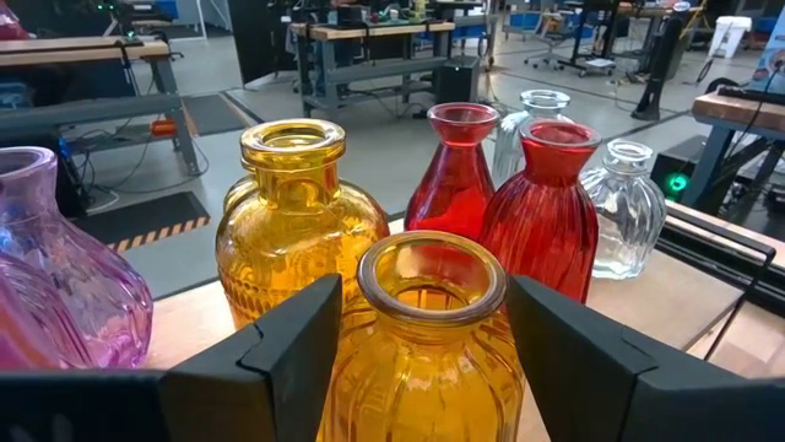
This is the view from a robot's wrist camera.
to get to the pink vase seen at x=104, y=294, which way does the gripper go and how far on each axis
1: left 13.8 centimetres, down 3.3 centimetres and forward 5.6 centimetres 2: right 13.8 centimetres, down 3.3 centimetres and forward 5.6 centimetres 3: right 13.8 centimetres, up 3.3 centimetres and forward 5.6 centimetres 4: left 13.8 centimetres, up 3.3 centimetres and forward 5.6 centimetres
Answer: 1
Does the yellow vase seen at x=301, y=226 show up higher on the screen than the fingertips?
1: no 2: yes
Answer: 2
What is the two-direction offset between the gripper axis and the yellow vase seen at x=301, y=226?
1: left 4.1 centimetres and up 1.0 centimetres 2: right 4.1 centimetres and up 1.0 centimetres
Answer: 1
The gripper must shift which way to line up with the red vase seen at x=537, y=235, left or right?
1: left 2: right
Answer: 2
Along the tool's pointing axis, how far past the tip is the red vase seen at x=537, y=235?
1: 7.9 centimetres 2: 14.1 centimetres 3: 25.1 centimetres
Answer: 1
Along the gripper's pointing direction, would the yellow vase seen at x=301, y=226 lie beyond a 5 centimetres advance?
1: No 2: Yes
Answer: 1
